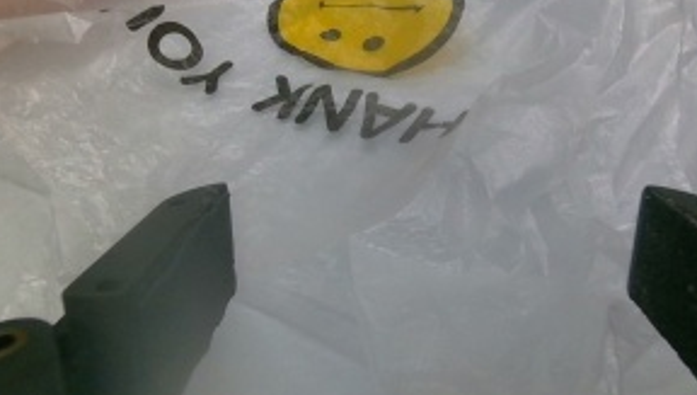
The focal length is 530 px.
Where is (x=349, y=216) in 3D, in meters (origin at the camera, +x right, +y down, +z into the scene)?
(0.001, 0.007, 0.204)

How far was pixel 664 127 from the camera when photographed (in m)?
0.220

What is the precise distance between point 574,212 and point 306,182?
4.18 inches

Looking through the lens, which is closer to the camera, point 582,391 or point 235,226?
point 582,391

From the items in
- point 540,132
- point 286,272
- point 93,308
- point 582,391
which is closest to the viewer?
point 93,308

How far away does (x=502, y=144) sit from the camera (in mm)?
217

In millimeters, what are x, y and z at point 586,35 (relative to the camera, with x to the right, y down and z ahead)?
(118, -80, 250)

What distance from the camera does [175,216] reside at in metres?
0.090

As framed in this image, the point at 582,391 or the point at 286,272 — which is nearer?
the point at 582,391

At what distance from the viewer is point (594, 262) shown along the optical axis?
0.180 m

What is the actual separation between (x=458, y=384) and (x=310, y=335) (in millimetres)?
49

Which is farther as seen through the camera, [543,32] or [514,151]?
[543,32]

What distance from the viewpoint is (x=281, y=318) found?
0.583ft

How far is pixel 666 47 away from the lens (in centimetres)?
24.4

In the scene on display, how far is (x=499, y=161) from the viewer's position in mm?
211

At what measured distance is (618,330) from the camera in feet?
0.533

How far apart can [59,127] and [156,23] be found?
89mm

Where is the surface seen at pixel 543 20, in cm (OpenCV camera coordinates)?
(9.9, -9.0, 25.7)

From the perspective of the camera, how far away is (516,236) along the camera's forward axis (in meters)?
0.190

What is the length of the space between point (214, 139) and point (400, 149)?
8.5 centimetres

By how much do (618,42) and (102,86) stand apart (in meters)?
0.260

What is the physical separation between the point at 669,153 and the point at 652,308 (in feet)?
0.495

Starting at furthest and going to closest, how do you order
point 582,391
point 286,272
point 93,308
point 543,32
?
point 543,32
point 286,272
point 582,391
point 93,308
